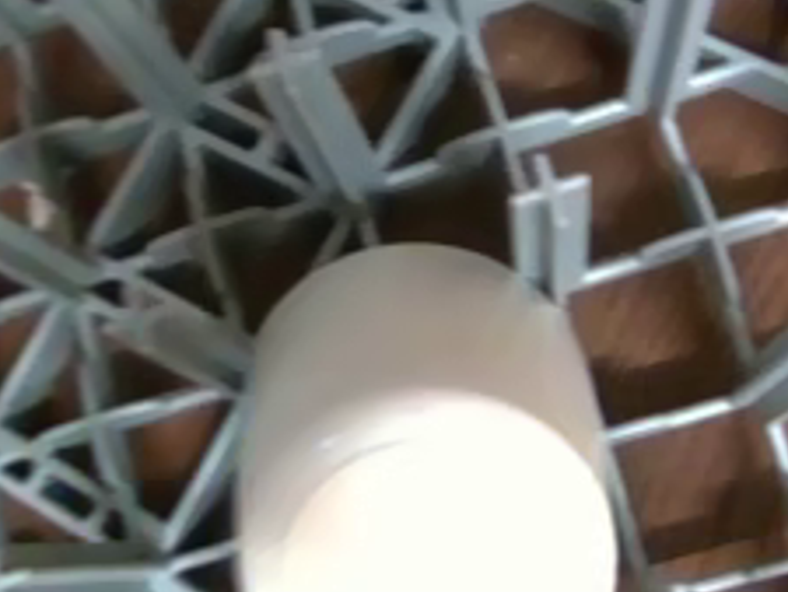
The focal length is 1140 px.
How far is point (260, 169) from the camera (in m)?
0.28
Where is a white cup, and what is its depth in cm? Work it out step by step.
Pixel: (425, 534)
Edges: (240, 501), (600, 477)
Span in pixels = √((600 − 240)² + (501 − 477)²) = 361 px
True span ≈ 5.4 cm
Distance = focal length × true span ÷ span in pixels = 1140 × 5.4 ÷ 361 = 17.1 cm
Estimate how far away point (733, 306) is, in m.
0.26
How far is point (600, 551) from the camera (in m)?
0.17
